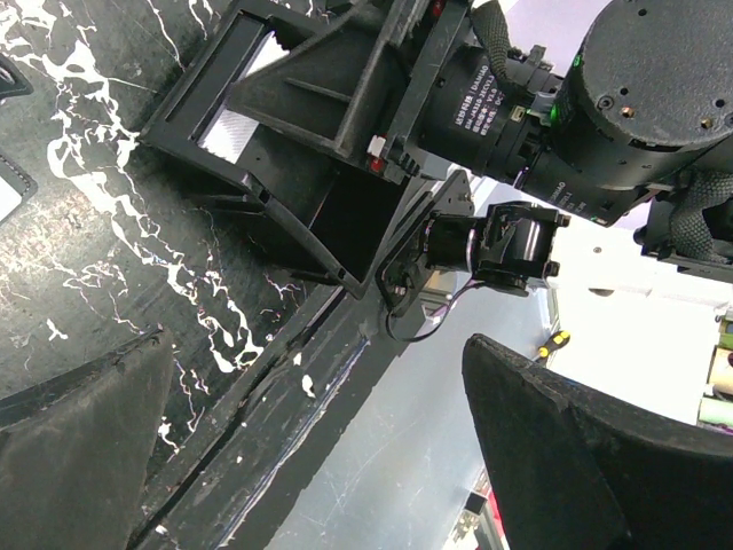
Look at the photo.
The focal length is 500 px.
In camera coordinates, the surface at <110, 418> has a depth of 10.1 cm.
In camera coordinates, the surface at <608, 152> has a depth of 17.9 cm.
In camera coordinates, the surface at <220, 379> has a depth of 37.2 cm.
